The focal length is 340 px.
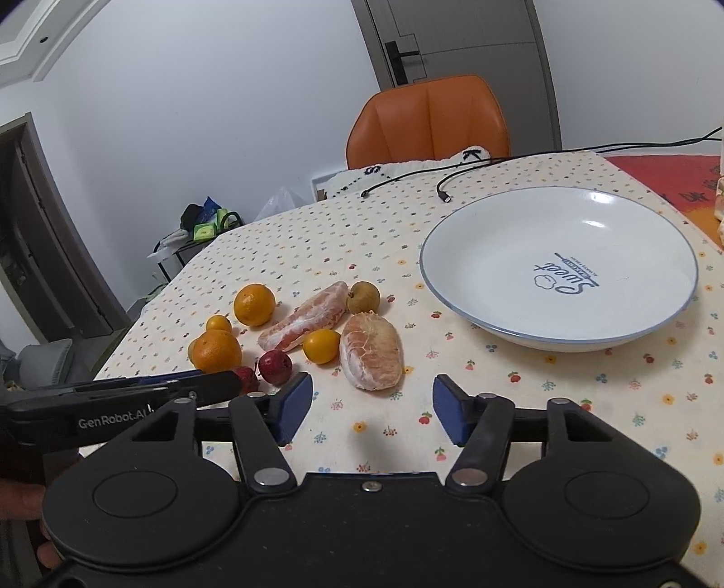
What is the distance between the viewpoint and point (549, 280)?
8.88 inches

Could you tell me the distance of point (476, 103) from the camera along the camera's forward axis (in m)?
0.72

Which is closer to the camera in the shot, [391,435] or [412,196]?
[391,435]

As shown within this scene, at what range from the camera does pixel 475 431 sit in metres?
0.07

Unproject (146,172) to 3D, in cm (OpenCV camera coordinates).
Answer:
(-147.4, -82.5, 173.6)

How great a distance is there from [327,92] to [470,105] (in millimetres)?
1017

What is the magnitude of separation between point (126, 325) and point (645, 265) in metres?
3.06

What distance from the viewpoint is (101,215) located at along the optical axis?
6.320 ft

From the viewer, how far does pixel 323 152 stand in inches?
65.14

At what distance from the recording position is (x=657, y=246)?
0.606 feet

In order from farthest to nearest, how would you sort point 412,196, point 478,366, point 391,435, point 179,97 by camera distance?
1. point 179,97
2. point 412,196
3. point 478,366
4. point 391,435

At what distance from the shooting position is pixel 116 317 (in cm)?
222.0

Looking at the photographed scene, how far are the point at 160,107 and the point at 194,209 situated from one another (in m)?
0.71

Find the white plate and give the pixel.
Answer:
[452,290]

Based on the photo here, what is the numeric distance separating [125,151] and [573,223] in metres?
2.47

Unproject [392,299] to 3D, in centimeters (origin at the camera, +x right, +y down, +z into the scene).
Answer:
(1.6, 0.1, 27.2)

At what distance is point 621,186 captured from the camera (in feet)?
1.06

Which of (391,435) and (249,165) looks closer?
(391,435)
